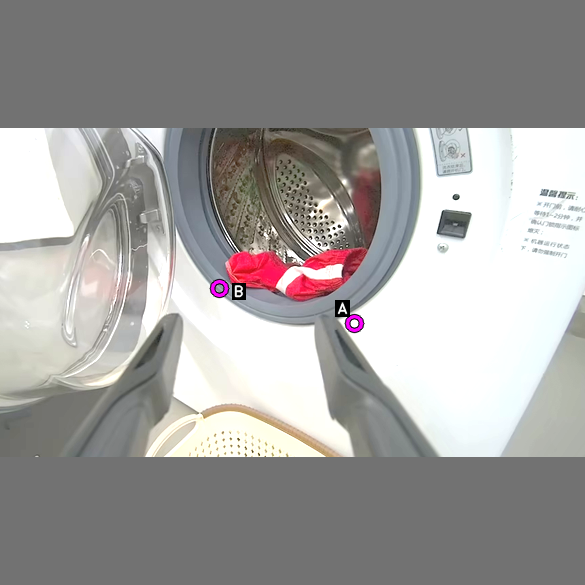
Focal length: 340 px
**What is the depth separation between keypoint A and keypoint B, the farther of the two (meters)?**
0.093

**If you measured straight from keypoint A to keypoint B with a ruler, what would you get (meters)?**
0.209

